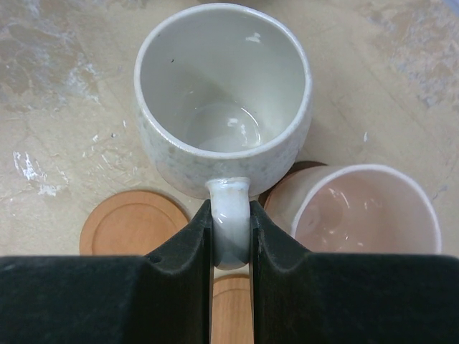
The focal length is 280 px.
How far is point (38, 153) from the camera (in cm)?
22.1
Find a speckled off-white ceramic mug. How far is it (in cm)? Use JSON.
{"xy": [222, 77], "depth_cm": 16.4}
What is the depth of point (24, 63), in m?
0.22
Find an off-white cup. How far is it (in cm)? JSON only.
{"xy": [374, 211], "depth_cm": 20.3}
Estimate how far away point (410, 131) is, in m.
0.26
